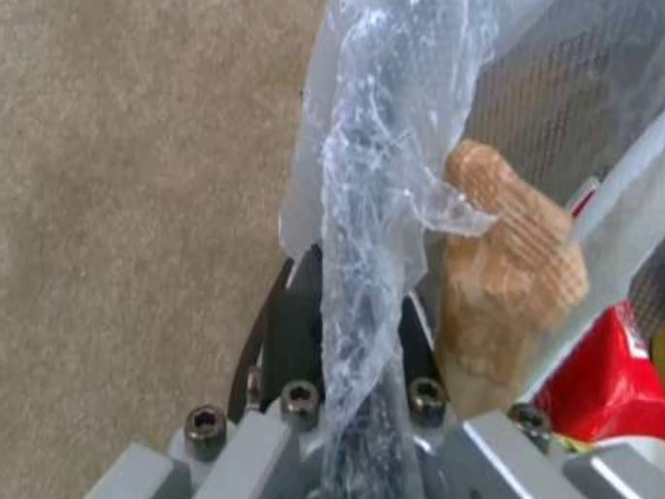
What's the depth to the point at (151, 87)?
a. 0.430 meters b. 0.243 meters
a
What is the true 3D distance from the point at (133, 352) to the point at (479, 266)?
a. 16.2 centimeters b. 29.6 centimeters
b
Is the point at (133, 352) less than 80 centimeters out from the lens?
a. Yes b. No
a
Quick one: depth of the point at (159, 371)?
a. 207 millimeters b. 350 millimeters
b
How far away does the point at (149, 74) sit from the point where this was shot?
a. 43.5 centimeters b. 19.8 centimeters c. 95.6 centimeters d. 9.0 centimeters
a
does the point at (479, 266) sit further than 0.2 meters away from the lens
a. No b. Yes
a
